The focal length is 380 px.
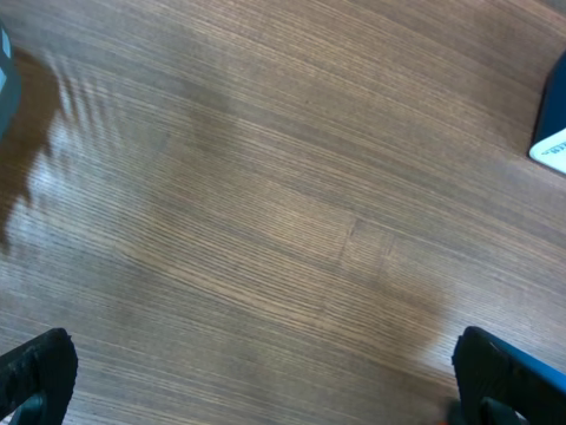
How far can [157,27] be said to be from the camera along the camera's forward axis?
0.306m

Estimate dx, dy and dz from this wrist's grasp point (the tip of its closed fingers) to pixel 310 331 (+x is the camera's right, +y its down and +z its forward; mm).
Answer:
(26, 59, 206)

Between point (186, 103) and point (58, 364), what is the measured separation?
9.85 inches

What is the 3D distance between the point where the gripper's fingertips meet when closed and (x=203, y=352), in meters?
0.206

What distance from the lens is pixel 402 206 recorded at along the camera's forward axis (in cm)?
33.2

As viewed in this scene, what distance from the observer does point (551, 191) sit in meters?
0.369

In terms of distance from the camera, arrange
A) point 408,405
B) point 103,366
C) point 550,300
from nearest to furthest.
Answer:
point 103,366, point 408,405, point 550,300

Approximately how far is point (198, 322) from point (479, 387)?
0.227m

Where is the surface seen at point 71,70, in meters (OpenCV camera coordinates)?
(-0.163, -0.109, 0.286)

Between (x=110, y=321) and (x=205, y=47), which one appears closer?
(x=110, y=321)

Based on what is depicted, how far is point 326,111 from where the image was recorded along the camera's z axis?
0.328 metres

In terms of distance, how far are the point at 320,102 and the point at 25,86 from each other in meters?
0.231

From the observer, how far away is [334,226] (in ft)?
1.038

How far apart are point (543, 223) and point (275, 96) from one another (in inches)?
10.75

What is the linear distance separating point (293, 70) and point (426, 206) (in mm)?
164

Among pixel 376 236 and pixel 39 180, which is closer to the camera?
pixel 39 180

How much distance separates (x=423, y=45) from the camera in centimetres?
35.9

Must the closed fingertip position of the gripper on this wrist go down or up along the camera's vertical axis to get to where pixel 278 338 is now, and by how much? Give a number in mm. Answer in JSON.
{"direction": "down", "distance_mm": 63}

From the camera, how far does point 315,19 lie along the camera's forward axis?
338 millimetres

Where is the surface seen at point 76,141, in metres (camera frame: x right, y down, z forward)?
(-0.156, -0.054, 0.280)

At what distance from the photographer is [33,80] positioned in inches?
10.98

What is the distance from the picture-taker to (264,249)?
301 millimetres

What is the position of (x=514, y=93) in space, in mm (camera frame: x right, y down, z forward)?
(223, -114, 375)

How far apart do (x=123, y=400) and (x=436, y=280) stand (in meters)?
0.264

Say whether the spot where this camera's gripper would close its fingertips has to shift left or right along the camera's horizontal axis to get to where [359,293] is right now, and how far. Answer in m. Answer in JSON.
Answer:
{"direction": "right", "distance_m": 0.066}

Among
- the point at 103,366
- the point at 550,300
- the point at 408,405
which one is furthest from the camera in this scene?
the point at 550,300
